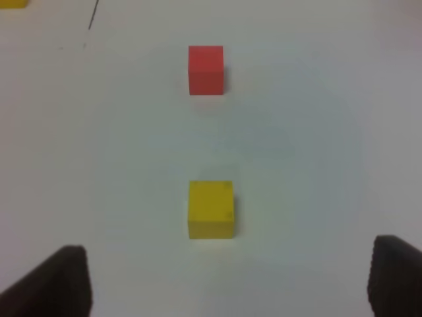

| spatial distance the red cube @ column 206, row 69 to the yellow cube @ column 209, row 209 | 16.9 cm |
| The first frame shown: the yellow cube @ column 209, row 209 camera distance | 34.6 cm |
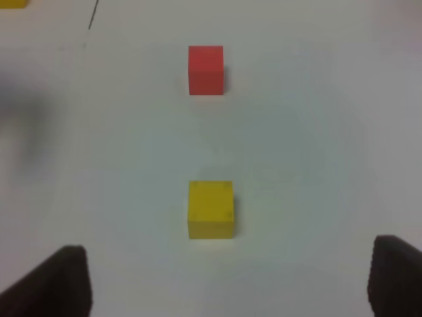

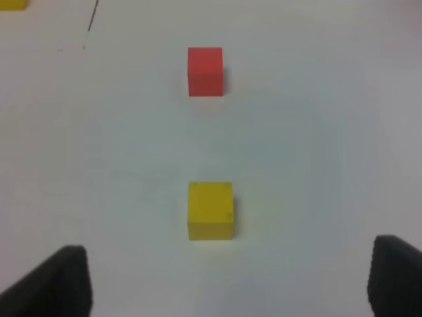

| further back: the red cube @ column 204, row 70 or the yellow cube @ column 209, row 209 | the red cube |
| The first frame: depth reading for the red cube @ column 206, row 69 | 43.9 cm |
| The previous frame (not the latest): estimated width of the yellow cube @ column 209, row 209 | 4.0 cm |
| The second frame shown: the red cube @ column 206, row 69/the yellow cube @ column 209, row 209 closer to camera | the yellow cube |
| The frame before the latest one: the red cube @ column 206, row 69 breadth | 3.9 cm |
